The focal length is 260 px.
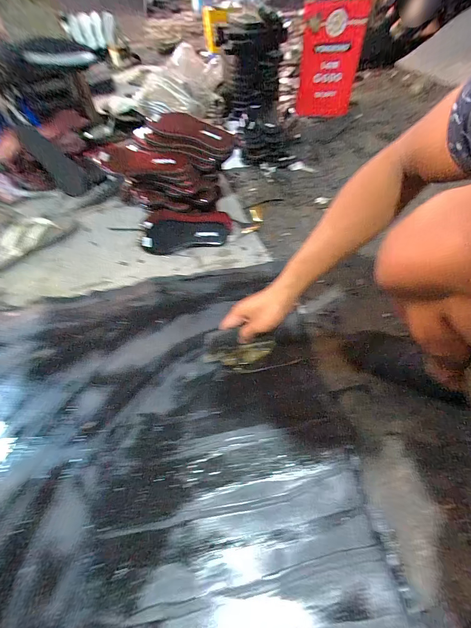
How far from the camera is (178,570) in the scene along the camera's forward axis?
366 millimetres

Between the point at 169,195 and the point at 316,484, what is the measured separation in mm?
727

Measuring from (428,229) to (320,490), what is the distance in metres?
0.40

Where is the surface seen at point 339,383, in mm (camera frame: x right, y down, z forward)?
(206, 136, 519)

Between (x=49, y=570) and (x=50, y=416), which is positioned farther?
(x=50, y=416)

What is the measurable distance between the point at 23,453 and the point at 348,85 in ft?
5.38

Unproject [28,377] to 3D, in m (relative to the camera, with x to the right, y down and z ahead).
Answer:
(-0.430, 0.132, 0.546)

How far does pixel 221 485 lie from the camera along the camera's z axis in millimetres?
424

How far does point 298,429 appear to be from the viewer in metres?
0.48

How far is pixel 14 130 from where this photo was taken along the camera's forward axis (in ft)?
2.75

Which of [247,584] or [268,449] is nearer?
[247,584]

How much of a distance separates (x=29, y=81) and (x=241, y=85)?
0.81 metres

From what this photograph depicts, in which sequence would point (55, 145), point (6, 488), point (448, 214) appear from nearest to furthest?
point (448, 214)
point (6, 488)
point (55, 145)

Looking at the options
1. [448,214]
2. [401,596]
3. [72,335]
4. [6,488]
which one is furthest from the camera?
[72,335]

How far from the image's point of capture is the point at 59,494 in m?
0.42

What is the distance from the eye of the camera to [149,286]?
643 mm

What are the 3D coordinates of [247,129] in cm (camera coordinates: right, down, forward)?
(4.0, -63.4, 90.5)

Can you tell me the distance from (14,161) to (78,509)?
1.04 metres

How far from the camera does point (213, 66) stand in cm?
120.9

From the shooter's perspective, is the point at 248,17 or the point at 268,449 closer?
the point at 268,449

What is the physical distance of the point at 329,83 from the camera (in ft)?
3.64

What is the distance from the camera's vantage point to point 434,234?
208 millimetres

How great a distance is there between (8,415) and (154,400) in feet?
0.91
